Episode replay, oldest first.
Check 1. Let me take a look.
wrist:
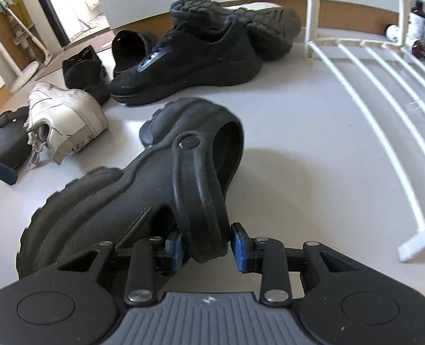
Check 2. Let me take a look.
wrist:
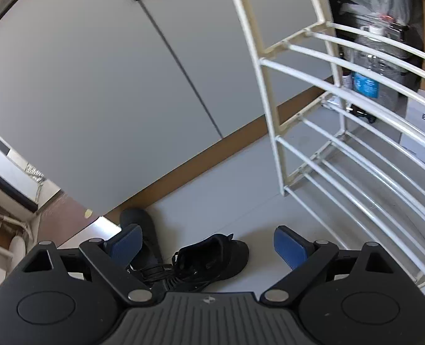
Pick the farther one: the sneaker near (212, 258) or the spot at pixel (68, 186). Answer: spot at pixel (68, 186)
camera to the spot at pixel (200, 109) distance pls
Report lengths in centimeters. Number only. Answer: 59.8
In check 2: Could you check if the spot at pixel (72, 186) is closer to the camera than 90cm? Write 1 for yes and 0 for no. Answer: 1
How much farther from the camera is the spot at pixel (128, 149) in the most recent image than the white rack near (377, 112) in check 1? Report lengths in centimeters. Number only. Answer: 31.4
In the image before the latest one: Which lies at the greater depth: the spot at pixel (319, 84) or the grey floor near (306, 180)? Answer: spot at pixel (319, 84)
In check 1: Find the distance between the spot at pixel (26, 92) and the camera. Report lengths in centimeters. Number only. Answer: 80.6
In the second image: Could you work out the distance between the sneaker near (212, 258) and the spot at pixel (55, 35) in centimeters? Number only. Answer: 59.7
